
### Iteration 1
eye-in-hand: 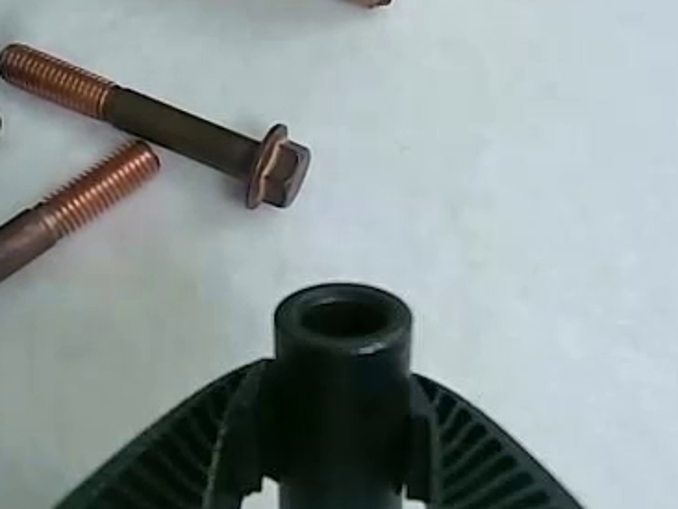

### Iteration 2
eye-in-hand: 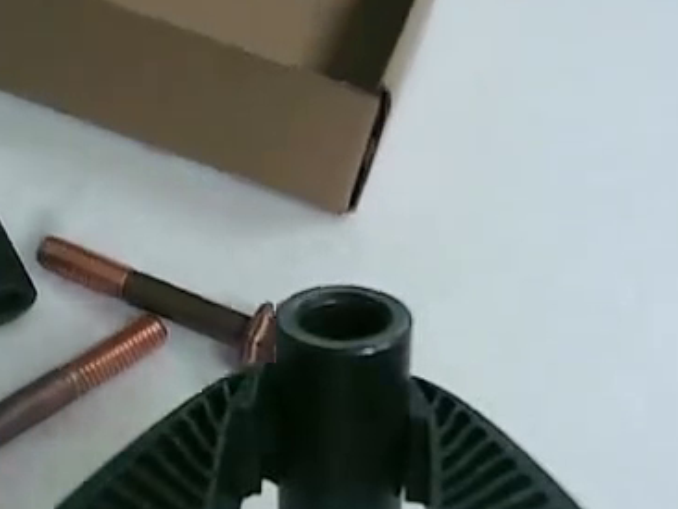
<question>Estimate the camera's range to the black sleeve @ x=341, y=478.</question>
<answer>Roughly 125 mm.</answer>
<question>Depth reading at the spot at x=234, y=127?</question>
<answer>Approximately 257 mm.</answer>
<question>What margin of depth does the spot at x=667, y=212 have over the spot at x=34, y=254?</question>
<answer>61 mm farther.</answer>
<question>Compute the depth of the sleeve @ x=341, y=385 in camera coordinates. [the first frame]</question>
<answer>Looks like 118 mm.</answer>
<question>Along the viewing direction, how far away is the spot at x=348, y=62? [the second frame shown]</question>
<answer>The depth is 314 mm.</answer>
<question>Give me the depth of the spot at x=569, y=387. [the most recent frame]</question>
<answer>That's 255 mm.</answer>
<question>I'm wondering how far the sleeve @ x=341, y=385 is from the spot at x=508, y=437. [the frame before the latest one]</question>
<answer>Around 24 mm.</answer>
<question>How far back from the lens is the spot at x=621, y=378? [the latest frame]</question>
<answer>That's 261 mm.</answer>
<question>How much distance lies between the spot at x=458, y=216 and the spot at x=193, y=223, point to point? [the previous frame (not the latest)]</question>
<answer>I'd say 64 mm.</answer>
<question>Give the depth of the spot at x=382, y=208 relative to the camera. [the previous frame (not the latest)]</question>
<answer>I'd estimate 204 mm.</answer>
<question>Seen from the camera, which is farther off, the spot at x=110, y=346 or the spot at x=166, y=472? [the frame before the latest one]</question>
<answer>That would be the spot at x=110, y=346.</answer>
